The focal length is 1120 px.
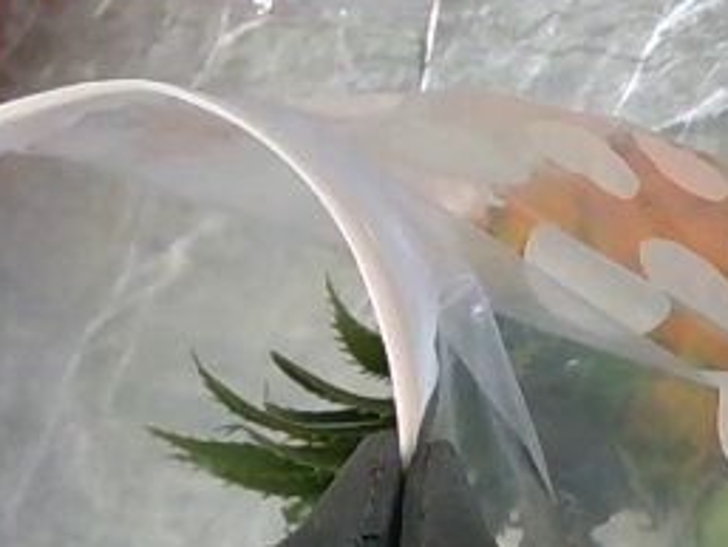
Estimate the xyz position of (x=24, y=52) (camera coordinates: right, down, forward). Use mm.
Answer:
(-169, -110, 575)

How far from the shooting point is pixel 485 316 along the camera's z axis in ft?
0.593

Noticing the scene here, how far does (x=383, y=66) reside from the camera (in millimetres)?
443

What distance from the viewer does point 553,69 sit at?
0.398 meters

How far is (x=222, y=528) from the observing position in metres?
0.465

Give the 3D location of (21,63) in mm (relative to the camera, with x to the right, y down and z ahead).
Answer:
(-170, -104, 576)

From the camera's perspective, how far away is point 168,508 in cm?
47.2

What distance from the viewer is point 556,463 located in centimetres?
19.0

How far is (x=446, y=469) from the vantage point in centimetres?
12.9

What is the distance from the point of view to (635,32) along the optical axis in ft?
1.251

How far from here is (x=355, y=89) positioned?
1.475 ft
